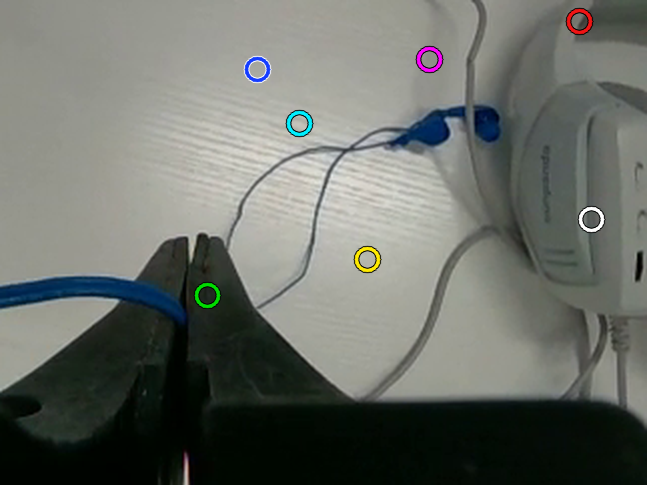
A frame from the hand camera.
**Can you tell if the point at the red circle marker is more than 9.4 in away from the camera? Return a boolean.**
true

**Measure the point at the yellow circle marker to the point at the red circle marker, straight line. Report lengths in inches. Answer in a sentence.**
The real-world distance between the point at the yellow circle marker and the point at the red circle marker is approximately 6.5 in.

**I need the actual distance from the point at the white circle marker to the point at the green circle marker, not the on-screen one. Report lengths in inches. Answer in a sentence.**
The actual distance between the point at the white circle marker and the point at the green circle marker is close to 11.9 in.

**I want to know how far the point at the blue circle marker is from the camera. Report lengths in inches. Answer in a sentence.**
Seen from the camera, the point at the blue circle marker lies at a depth of 16.7 in.

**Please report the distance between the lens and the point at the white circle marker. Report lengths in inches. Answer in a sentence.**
The point at the white circle marker lies at roughly 15.0 in from the camera.

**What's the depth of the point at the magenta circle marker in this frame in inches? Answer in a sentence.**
The z-distance from the camera to the point at the magenta circle marker is 17.7 in.

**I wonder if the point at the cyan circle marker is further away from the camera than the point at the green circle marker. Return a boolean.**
true

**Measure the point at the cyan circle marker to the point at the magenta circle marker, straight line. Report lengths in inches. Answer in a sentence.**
The distance separating the point at the cyan circle marker and the point at the magenta circle marker is roughly 3.4 in.

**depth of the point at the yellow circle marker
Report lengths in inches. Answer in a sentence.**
The z-distance from the camera to the point at the yellow circle marker is 16.9 in.

